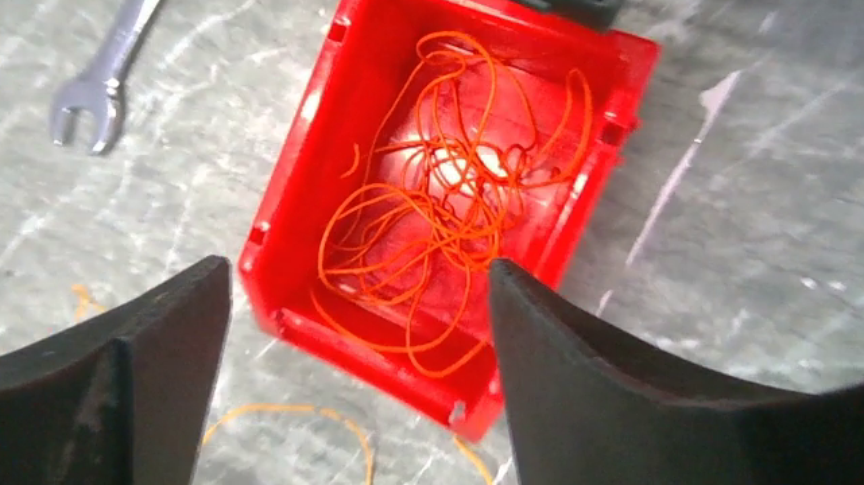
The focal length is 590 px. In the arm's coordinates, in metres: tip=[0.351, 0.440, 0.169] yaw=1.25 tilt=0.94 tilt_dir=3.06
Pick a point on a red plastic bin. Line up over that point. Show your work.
Red plastic bin: pixel (405, 2)
Spot straight below the gripper: (458, 244)
Error right in the picture ~ -0.013 m
Error up in the picture ~ 0.102 m
Picture right, in the arm's axes = (cos(yaw), sin(yaw)) = (cos(1.25), sin(1.25)) = (0.315, 0.949)
Picture up, in the arm's axes = (-sin(yaw), cos(yaw)) = (-0.949, 0.315)
Move = error right * picture right + error up * picture up = -0.013 * (0.315, 0.949) + 0.102 * (-0.949, 0.315) = (-0.101, 0.020) m
New position = tip + move = (0.351, 0.440) + (-0.101, 0.020) = (0.250, 0.460) m
Length of the move = sqrt((-0.101)**2 + 0.020**2) = 0.103 m
Already lined up (within 0.02 m)? 0.103 >= 0.02, so no
